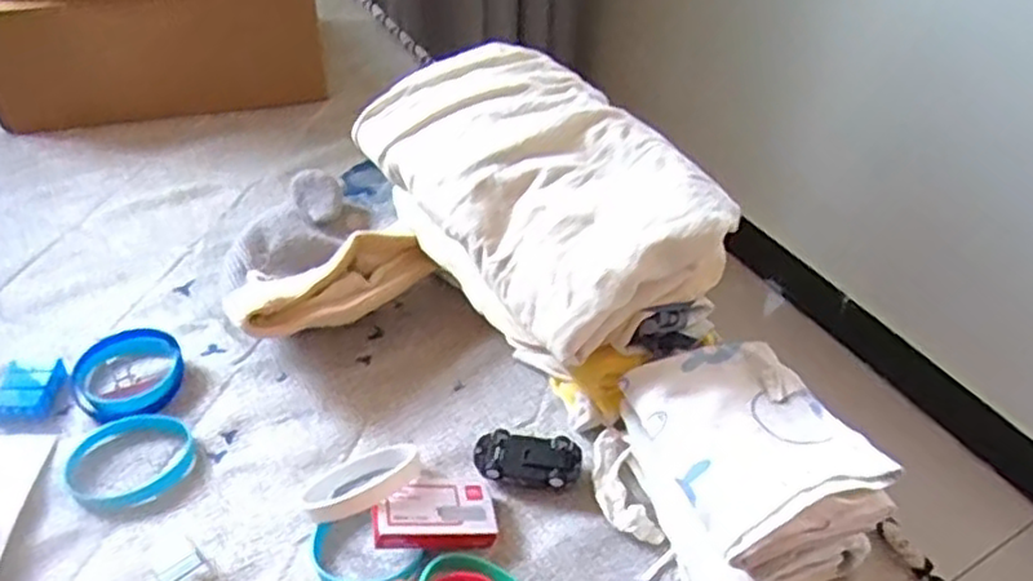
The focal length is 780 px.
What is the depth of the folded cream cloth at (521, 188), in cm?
52.8
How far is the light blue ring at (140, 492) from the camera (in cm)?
47.6
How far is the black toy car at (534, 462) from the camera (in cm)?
48.4
